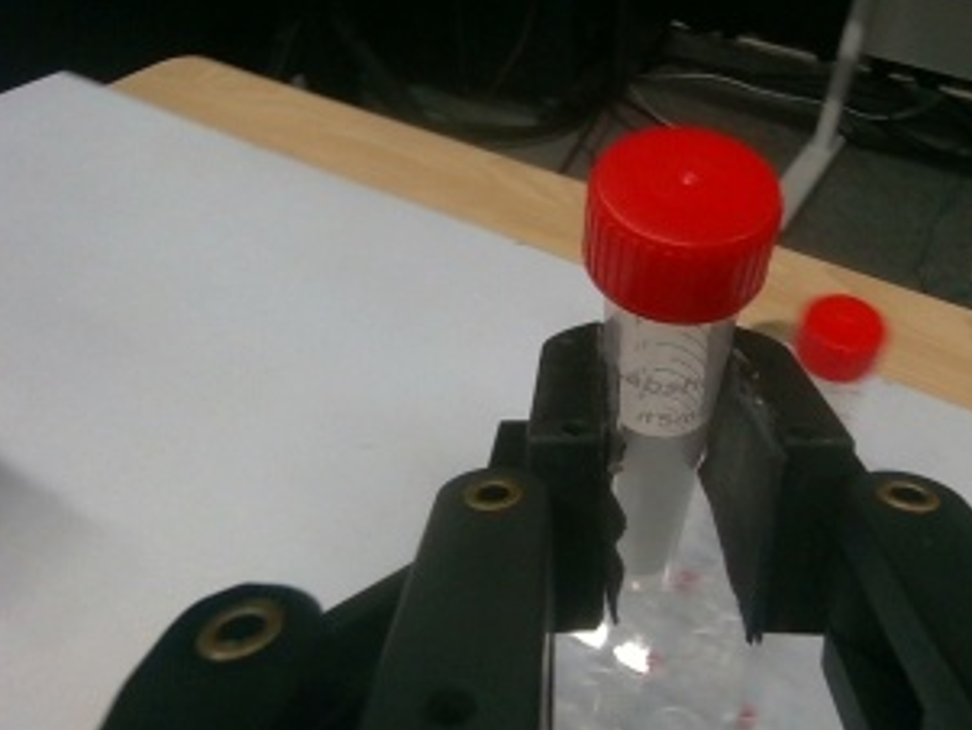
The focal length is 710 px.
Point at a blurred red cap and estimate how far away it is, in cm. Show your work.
Pixel: (841, 337)
Opposite edges: (796, 339), (886, 339)
Span in the image = 886 - 796 = 90 px
Real span ≈ 2.0 cm
Distance = focal length × real span / span in the image = 710 × 2.0 / 90 = 15.8 cm
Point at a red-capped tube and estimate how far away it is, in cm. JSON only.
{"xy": [666, 363], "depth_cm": 7.4}
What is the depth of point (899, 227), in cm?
144.1
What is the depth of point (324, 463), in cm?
28.4
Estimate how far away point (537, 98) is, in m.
1.584
